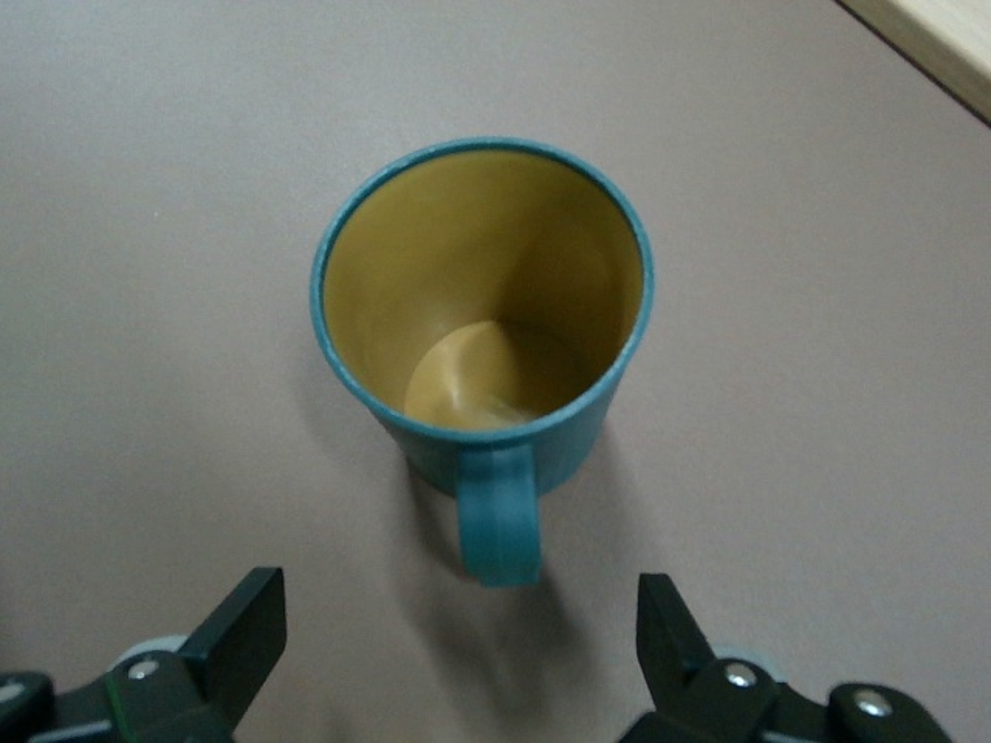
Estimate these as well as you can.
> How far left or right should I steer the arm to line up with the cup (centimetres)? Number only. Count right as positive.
+0.4
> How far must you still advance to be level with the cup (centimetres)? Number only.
5.6
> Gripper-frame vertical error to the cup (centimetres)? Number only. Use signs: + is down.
-9.3
